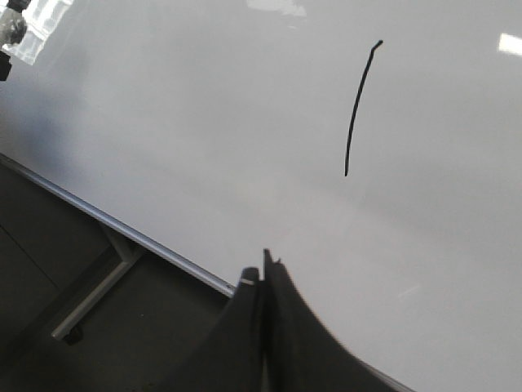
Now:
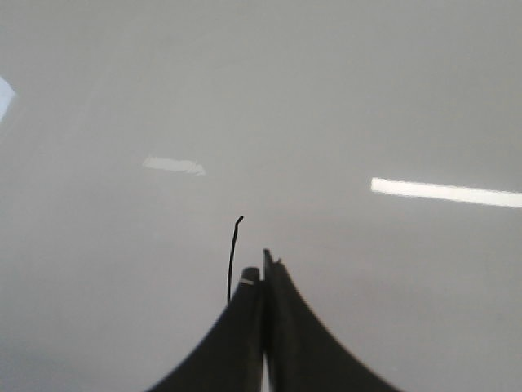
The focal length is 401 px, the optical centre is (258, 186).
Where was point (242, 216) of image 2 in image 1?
[381, 41]
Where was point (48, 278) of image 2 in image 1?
[167, 95]
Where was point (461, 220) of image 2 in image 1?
out of view
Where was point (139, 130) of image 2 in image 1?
out of view
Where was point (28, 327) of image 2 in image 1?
[150, 139]
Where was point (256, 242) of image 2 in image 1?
[394, 72]
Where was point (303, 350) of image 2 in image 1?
on the gripper
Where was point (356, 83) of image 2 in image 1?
out of view
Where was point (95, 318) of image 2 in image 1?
[210, 138]
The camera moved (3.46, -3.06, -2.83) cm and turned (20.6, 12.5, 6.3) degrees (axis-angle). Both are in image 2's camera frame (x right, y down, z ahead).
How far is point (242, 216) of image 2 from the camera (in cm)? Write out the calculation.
Same point in image 1: (381, 41)
Lens distortion: small
With the camera's turn undone = (381, 41) rotated by (-20.6, -12.5, -6.3) degrees = (277, 187)
Disparity in x = 277 - 242 = 35 px
Pixels from centre = 277 - 258 = 19 px
Depth = (focal length * move right - pixels from centre * move ahead) / disparity = (401 * 3.46 - 19 * (-2.83)) / 35 = (1387.46 - (-53.77)) / 35 = 1441.23 / 35 = 41.2 cm
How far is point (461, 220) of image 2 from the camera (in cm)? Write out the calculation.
Same point in image 1: out of view, so can't triangulate
Depth ≈ 35.1 cm
